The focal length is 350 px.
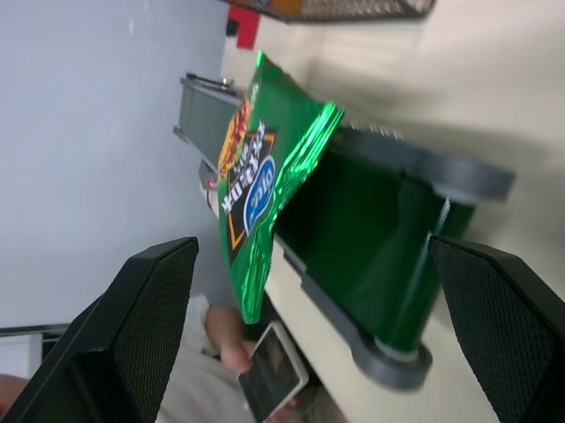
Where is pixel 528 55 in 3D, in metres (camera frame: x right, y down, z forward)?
(0.130, -0.084, 0.182)

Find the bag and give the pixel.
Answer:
[264, 177]

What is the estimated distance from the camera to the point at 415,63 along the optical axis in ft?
0.825

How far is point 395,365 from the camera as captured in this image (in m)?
0.157

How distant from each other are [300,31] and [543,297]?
415 mm

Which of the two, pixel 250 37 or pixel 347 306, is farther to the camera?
pixel 250 37

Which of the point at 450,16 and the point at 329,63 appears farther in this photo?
the point at 329,63

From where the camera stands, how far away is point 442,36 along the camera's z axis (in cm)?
23.2

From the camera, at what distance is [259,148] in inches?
8.98

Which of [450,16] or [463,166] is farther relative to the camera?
[450,16]

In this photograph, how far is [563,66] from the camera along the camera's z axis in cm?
16.7

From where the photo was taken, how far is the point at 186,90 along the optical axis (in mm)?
660

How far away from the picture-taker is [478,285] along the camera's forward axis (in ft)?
0.257

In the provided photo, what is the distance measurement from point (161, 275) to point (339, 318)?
13.1 cm

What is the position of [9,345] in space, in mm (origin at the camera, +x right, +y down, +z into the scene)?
(-705, 343, 886)

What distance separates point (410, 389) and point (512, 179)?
0.102 metres

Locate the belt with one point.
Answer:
(371, 256)

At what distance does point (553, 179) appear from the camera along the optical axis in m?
0.167
